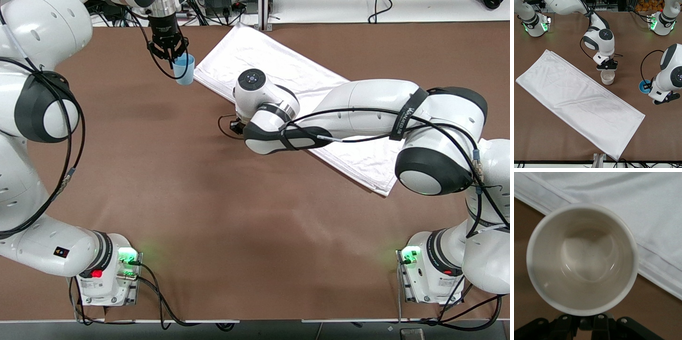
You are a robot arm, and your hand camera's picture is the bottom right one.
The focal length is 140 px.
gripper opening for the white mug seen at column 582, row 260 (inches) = 3.7
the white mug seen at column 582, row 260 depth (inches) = 7.6
